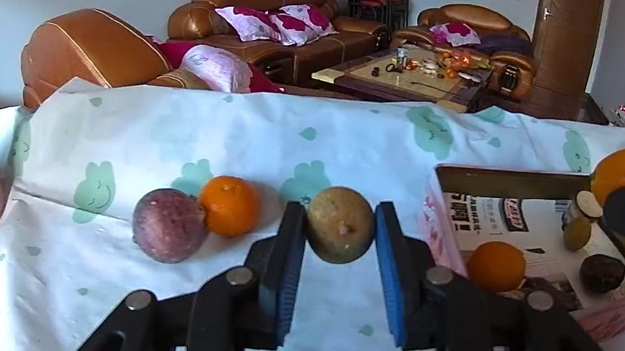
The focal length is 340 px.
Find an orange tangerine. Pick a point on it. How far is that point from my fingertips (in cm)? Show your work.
Where the fingertips would meet: pixel (338, 215), depth ~ 13.1 cm
Orange tangerine: pixel (229, 205), depth ~ 21.9 cm
Forward = object depth - fingertip depth = 21.9 - 13.1 = 8.8 cm
Right of the fingertips ~ -7.5 cm
Down from the fingertips ~ 1.9 cm
Straight-line distance = sqrt(forward**2 + right**2 + down**2) = sqrt(8.8**2 + (-7.5)**2 + 1.9**2) = 11.7 cm
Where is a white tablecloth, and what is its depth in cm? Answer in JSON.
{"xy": [294, 131], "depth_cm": 28.1}
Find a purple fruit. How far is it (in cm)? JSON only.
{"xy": [168, 233], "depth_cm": 17.8}
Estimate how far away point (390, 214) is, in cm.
10.8
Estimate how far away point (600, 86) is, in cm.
322.5
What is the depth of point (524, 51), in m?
3.171
